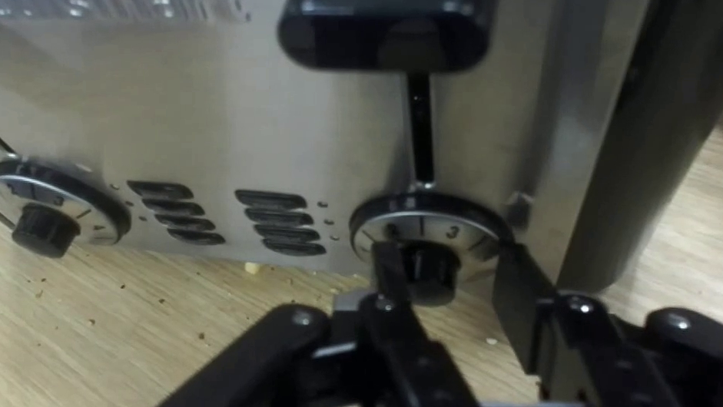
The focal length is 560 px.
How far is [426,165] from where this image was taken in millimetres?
149

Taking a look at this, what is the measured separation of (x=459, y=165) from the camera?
0.145m

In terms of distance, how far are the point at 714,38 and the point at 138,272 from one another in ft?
0.732

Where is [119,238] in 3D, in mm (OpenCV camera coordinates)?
(-94, 14, 216)

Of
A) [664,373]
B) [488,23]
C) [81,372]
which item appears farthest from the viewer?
[81,372]

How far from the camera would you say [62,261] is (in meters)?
0.255

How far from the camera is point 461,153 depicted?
0.463 ft

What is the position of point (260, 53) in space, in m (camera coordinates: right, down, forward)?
(-0.023, -0.034, 0.128)

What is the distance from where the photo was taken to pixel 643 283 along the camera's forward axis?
0.211 m

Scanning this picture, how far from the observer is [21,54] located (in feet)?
0.477

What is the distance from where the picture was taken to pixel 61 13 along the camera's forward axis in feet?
0.429

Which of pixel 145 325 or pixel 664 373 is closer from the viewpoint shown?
pixel 664 373

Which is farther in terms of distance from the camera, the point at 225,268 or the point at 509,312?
the point at 225,268

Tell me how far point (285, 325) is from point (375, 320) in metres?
0.019

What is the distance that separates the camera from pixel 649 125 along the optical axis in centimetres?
12.2

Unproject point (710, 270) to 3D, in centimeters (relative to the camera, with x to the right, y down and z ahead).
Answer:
(12.9, 2.5, 21.0)

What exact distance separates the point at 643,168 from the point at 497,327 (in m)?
0.094

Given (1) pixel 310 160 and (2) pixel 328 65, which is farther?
(1) pixel 310 160

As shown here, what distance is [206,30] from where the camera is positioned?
0.413 feet

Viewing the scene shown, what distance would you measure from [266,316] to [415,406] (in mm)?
45

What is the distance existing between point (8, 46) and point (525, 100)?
0.423 feet

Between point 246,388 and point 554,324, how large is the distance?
0.069m

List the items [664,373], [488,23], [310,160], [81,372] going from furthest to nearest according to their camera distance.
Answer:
1. [81,372]
2. [310,160]
3. [664,373]
4. [488,23]
